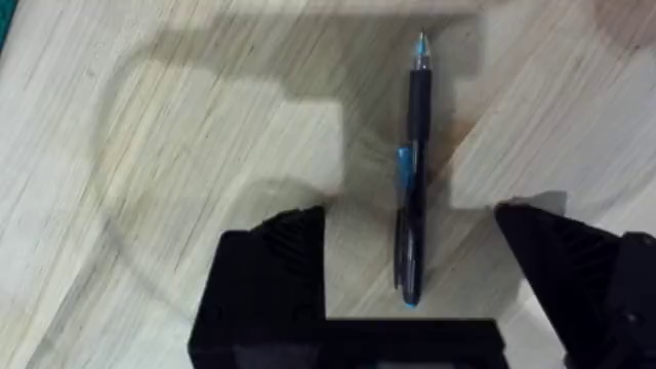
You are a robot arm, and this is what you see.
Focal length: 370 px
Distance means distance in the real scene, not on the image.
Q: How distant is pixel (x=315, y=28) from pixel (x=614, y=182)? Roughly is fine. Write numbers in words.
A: eighteen centimetres
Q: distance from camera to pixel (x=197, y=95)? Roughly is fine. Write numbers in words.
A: nineteen centimetres
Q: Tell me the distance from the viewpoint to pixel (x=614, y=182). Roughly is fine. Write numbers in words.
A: twenty centimetres
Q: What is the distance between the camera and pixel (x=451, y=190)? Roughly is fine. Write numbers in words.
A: twenty centimetres
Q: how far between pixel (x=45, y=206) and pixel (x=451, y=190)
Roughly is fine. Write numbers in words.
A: twenty-two centimetres
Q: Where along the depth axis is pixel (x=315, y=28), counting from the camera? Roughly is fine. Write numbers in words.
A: eighteen centimetres
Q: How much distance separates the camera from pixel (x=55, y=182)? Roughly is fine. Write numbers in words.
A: twenty centimetres
